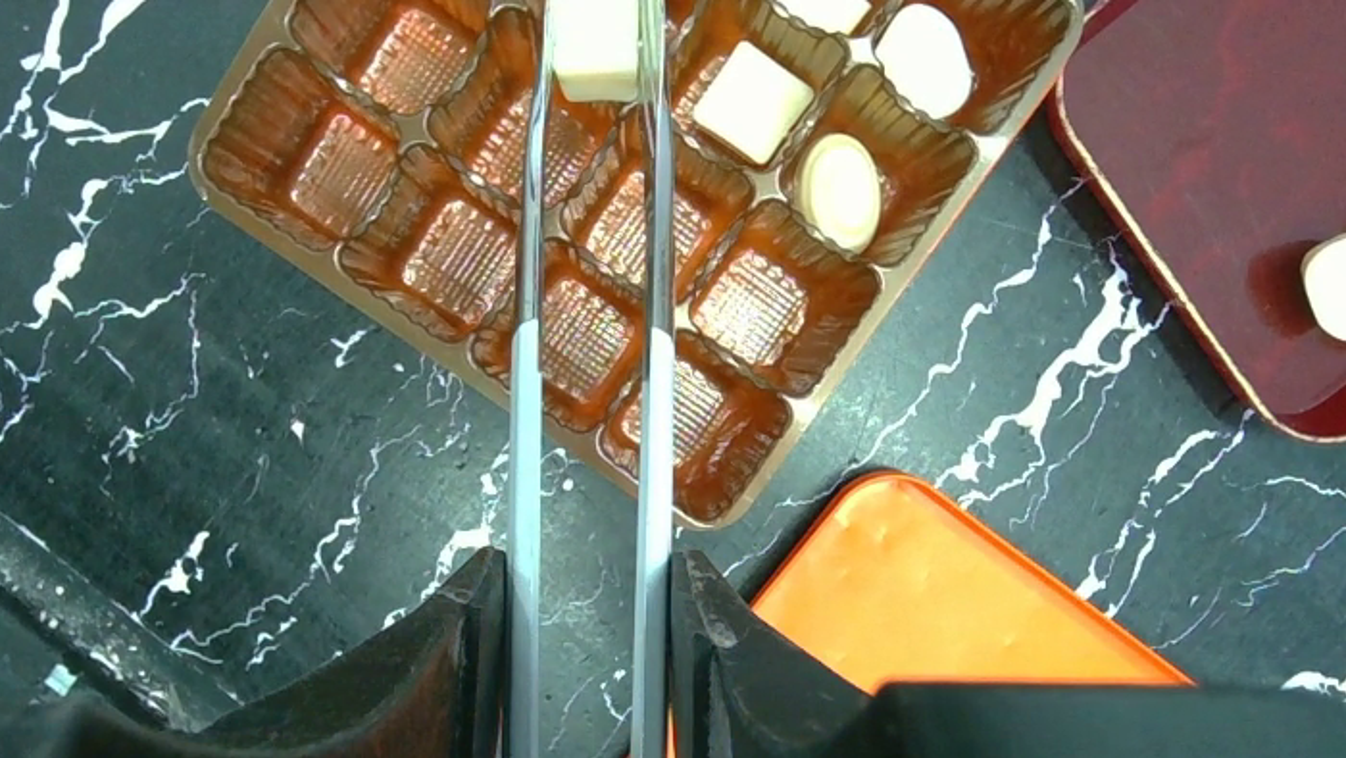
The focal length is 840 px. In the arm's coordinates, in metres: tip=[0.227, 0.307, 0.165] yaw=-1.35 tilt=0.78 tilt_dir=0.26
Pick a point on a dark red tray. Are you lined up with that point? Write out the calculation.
Dark red tray: pixel (1250, 143)
Where the gripper would land if it went straight down: (620, 478)
Gap right in the image ≈ 0.214 m
Gap up in the image ≈ 0.114 m
Image right, in the arm's axes = (cos(yaw), sin(yaw)) = (cos(-1.35), sin(-1.35)) = (0.219, -0.976)
Image up, in the arm's axes = (-sin(yaw), cos(yaw)) = (0.976, 0.219)
Move = gap right × image right + gap up × image up = 0.214 × (0.219, -0.976) + 0.114 × (0.976, 0.219) = (0.158, -0.184) m
Target = tip + move = (0.227, 0.307) + (0.158, -0.184) = (0.385, 0.123) m
Distance to move = √(0.158² + (-0.184)²) = 0.243 m
Lined up (within 0.02 m)? 0.243 ≥ 0.02, so no
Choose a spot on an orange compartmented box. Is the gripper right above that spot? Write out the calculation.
Orange compartmented box: pixel (356, 152)
Where the gripper would land if it went straight down: (620, 478)
Gap right in the image ≈ -0.082 m
Gap up in the image ≈ 0.108 m
Image right, in the arm's axes = (cos(yaw), sin(yaw)) = (cos(-1.35), sin(-1.35)) = (0.219, -0.976)
Image up, in the arm's axes = (-sin(yaw), cos(yaw)) = (0.976, 0.219)
Move = gap right × image right + gap up × image up = -0.082 × (0.219, -0.976) + 0.108 × (0.976, 0.219) = (0.087, 0.104) m
Target = tip + move = (0.227, 0.307) + (0.087, 0.104) = (0.314, 0.411) m
Distance to move = √(0.087² + 0.104²) = 0.136 m
Lined up (within 0.02 m)? 0.136 ≥ 0.02, so no
